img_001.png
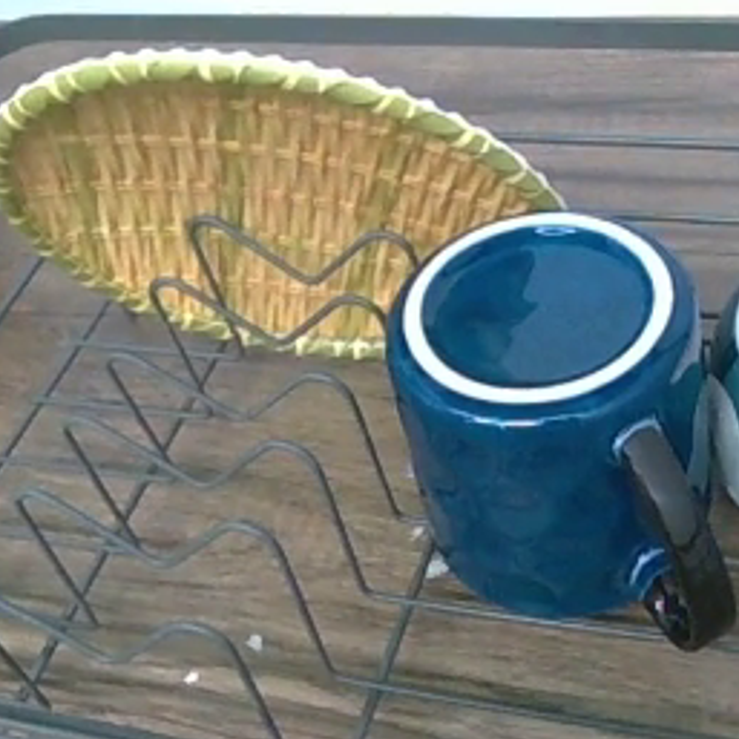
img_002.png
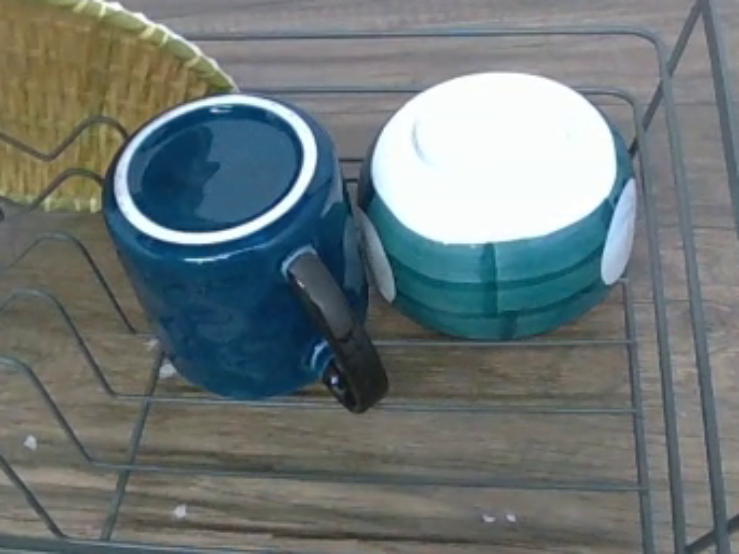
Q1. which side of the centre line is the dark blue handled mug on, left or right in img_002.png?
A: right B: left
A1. B

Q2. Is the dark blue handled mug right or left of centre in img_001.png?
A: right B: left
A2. A

